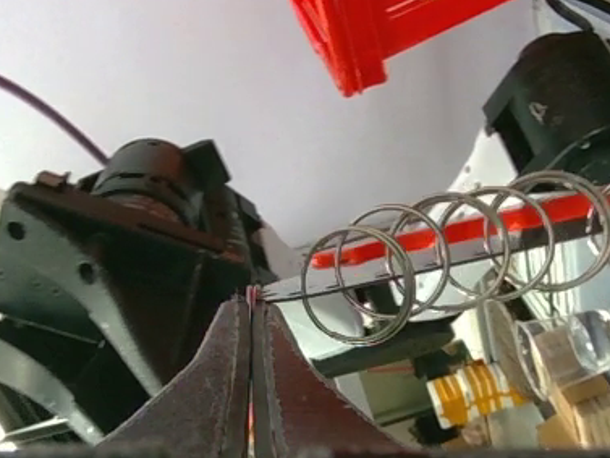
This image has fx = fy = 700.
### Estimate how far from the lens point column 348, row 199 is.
79.4 cm.

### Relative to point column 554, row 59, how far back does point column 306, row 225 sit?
39.8 cm.

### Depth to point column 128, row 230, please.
26.0 cm.

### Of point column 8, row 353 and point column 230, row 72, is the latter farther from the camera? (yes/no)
Yes.

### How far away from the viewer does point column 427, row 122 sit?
76.0 cm.

